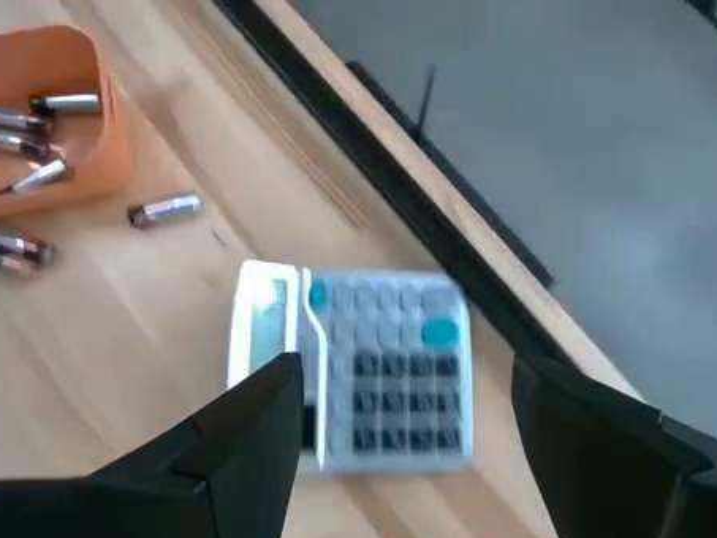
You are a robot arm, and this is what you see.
The along-axis distance from the fingertips to the calculator seen at (374, 325) works out to 20 cm.
